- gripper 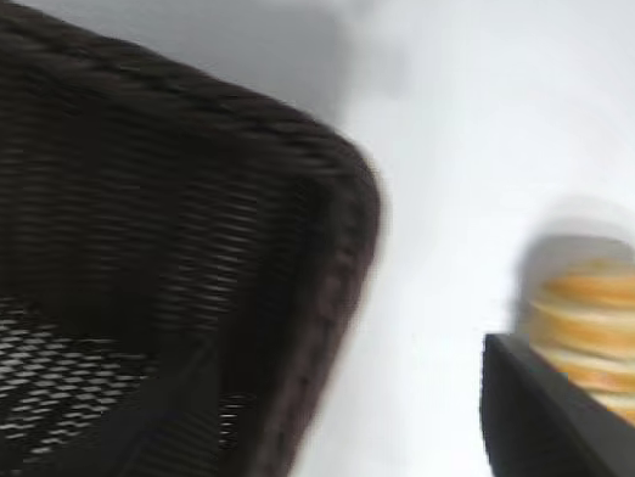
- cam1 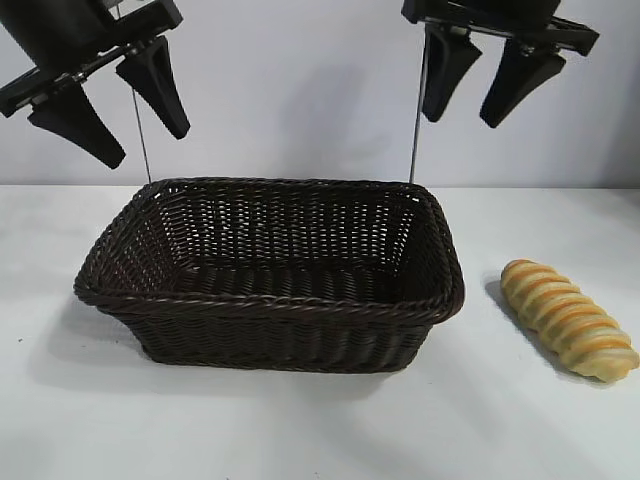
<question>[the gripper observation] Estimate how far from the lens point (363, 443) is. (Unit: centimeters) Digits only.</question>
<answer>33.2</answer>
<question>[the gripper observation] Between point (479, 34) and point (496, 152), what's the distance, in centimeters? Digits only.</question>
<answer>5.9</answer>
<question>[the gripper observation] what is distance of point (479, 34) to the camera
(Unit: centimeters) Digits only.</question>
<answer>30.6</answer>
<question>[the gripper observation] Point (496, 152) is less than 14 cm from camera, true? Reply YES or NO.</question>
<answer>NO.</answer>
